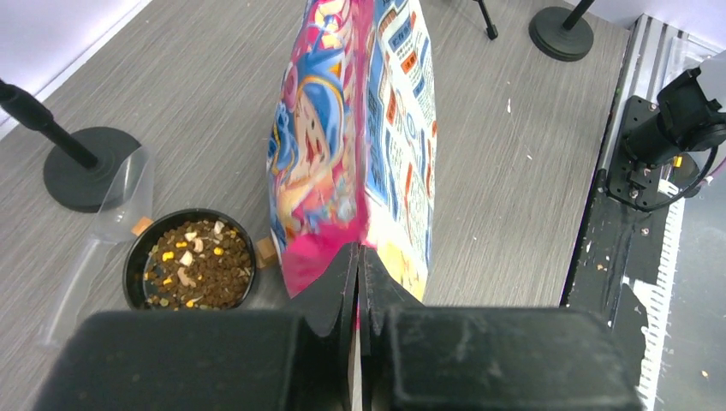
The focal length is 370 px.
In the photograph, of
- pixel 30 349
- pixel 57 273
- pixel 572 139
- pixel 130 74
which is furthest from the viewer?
pixel 572 139

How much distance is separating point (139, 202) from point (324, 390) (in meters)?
0.446

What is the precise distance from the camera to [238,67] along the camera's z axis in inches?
20.83

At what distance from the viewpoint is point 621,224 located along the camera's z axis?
51.4 cm

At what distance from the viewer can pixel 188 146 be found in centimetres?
47.5

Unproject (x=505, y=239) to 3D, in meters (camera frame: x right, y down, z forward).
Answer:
(0.188, 0.043, 0.486)

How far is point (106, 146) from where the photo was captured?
44.4 cm

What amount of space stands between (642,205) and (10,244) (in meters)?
0.795

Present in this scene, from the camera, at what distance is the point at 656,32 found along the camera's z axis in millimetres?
668

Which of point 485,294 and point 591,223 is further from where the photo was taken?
point 591,223

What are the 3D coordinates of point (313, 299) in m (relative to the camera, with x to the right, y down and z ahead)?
(-0.012, 0.022, 0.088)

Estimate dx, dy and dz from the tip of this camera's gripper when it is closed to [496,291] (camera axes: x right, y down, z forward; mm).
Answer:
(170, 88, 309)

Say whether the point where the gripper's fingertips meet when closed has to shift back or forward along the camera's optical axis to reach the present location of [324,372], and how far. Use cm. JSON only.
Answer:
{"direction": "back", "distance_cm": 9.7}

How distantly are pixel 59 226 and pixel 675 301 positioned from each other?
768 mm

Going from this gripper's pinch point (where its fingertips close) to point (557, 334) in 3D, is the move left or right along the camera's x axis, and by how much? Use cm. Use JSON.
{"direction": "right", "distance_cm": 2.0}

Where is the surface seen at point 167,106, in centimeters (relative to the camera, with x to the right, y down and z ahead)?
(-26.2, -13.4, 49.2)

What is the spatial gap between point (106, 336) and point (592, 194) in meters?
0.611

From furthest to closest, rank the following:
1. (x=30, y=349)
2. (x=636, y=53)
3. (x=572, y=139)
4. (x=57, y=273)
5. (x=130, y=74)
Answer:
(x=636, y=53), (x=572, y=139), (x=130, y=74), (x=57, y=273), (x=30, y=349)

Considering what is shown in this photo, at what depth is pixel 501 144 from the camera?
1.770 feet

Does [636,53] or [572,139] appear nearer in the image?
[572,139]

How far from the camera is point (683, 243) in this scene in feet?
1.689

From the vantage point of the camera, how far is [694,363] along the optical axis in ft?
1.491

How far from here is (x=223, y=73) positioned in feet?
1.714

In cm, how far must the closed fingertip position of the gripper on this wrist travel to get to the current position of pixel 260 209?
33.2

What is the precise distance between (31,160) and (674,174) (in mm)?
881

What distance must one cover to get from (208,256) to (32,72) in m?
0.358

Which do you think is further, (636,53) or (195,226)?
(636,53)
